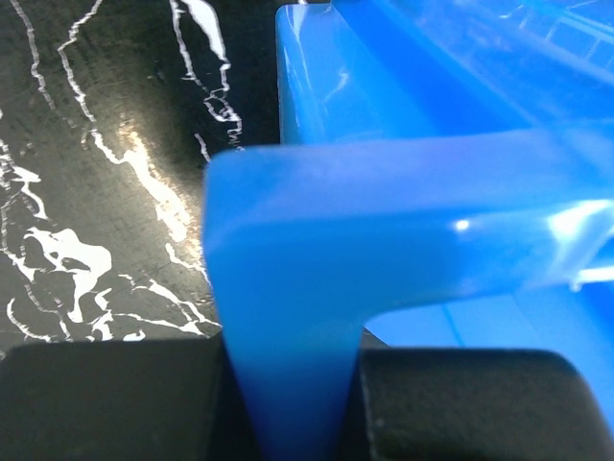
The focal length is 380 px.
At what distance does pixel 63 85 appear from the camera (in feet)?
0.52

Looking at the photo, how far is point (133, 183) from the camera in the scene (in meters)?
0.18

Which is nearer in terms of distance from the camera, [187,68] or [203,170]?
[187,68]

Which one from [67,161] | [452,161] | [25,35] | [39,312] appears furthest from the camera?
[39,312]

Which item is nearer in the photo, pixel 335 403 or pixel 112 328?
pixel 335 403

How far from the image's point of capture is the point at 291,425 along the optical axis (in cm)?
6.4

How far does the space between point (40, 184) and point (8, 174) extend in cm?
1.3

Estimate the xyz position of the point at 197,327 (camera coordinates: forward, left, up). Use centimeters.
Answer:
(23.1, 6.9, -5.8)

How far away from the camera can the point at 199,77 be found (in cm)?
17.0

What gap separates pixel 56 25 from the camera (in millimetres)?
147

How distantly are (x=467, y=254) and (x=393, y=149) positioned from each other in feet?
0.06

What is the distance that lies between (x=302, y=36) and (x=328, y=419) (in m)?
0.14

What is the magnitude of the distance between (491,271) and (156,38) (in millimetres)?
166

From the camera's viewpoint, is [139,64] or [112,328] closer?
[139,64]

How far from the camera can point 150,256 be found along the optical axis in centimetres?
20.2

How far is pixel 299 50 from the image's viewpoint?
0.14m

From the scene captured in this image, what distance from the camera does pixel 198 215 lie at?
199mm

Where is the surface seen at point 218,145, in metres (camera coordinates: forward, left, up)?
(0.186, 0.045, 0.044)

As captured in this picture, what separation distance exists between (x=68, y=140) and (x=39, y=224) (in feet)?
0.15

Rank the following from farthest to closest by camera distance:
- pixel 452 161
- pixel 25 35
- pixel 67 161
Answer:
1. pixel 67 161
2. pixel 25 35
3. pixel 452 161

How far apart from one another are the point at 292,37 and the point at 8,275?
0.18m

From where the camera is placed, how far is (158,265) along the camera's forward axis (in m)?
0.21

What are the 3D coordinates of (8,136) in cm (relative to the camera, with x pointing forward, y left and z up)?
(15.9, 12.9, 4.2)
